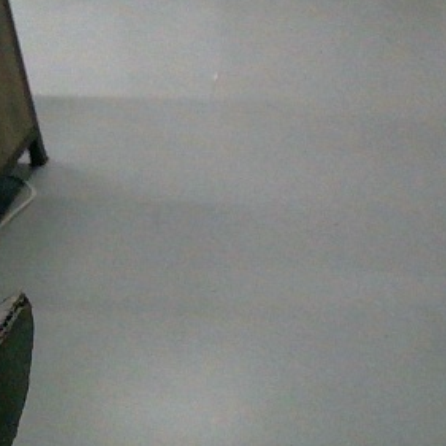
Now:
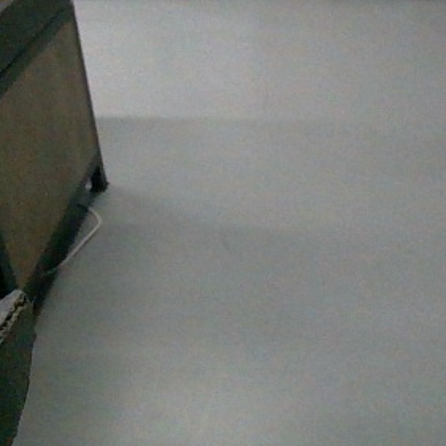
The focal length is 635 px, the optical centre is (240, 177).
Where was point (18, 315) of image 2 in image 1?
on the gripper
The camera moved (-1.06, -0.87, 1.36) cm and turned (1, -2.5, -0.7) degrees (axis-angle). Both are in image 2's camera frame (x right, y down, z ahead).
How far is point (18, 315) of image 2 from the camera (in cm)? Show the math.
Same point in image 1: it moves with the camera, so can't triangulate
Estimated depth ≈ 9.2 cm
